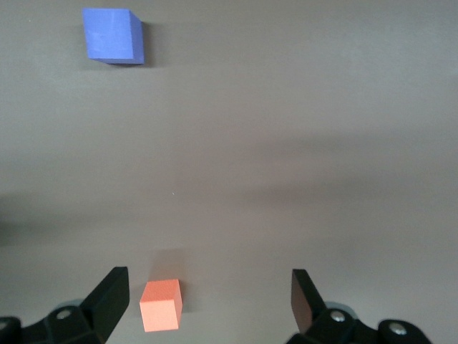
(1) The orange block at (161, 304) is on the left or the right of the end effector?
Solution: left
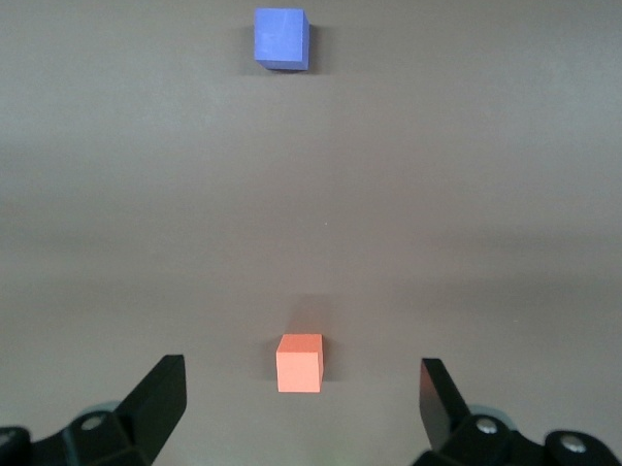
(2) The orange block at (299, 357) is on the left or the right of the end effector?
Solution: left
